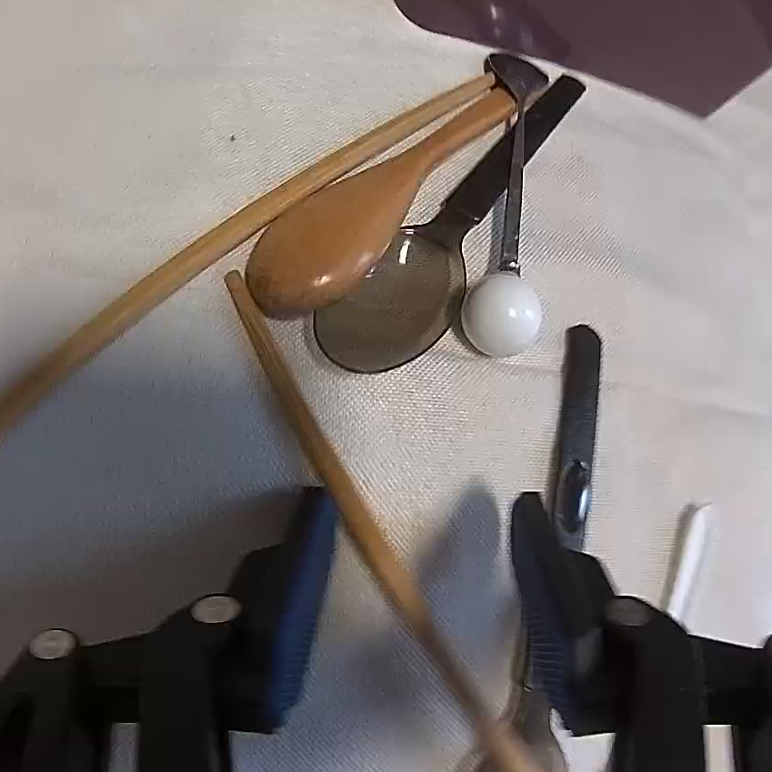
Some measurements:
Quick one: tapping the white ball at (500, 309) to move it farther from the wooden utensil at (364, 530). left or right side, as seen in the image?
left

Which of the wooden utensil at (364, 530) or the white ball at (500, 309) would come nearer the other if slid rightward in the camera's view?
the wooden utensil

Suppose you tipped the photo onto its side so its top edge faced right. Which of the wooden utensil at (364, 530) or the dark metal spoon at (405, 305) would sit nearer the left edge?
the wooden utensil

